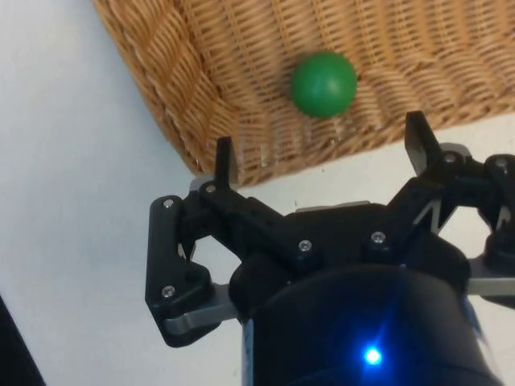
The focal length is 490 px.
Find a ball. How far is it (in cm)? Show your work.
Pixel: (324, 80)
Opposite edges: (290, 84), (356, 84)
Apparent size = 356 - 290 = 66 px
Actual size ≈ 4.3 cm
Distance = focal length * actual size / apparent size = 490 * 4.3 / 66 = 31.9 cm
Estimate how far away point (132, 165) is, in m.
0.402
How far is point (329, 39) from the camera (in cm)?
32.9
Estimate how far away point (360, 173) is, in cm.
40.8
